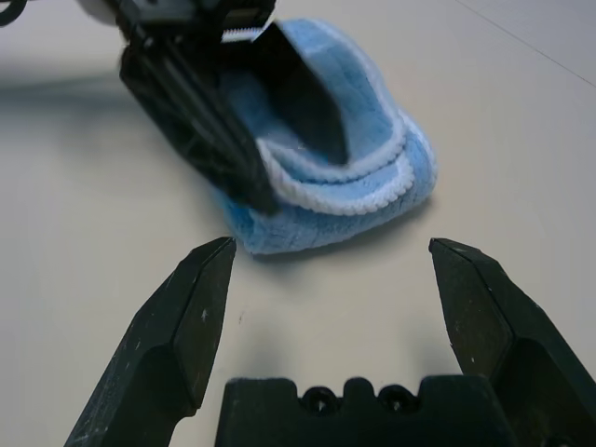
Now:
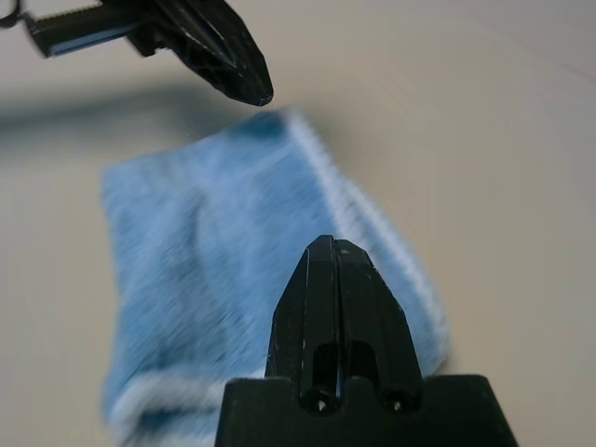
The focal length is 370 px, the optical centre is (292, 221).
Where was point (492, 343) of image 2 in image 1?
[437, 188]
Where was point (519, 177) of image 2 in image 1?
[449, 93]
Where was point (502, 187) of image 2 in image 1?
[438, 99]
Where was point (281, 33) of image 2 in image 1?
out of view
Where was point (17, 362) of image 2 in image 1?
[93, 202]
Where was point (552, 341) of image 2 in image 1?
[475, 187]
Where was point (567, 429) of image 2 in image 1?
[484, 230]
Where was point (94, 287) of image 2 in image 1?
[140, 155]
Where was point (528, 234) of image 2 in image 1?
[457, 127]
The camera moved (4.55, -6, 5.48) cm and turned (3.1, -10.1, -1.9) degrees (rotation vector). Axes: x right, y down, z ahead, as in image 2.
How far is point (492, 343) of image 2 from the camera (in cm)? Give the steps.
In image 1: (437, 188)
Lens distortion: small
With the camera's turn undone = (437, 188) rotated by (-3.1, 10.1, 1.9) degrees = (519, 212)
Shift in y = 212 - 343 = -131 px
Pixels from centre = 212 - 221 = -9 px
Depth = (focal length × move down - pixels from centre × move ahead) / shift = (370 × (-6) - (-9) × 5.48) / (-131) = (-2220 - (-49.32)) / (-131) = -2170.68 / (-131) = 16.6 cm
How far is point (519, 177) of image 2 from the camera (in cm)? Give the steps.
In image 1: (449, 93)
Lens distortion: small
With the camera's turn undone = (449, 93) rotated by (-3.1, 10.1, 1.9) degrees = (534, 110)
Shift in y = 110 - 177 = -67 px
Pixels from centre = 110 - 221 = -111 px
Depth = (focal length × move down - pixels from centre × move ahead) / shift = (370 × (-6) - (-111) × 5.48) / (-67) = (-2220 - (-608.28)) / (-67) = -1611.72 / (-67) = 24.1 cm
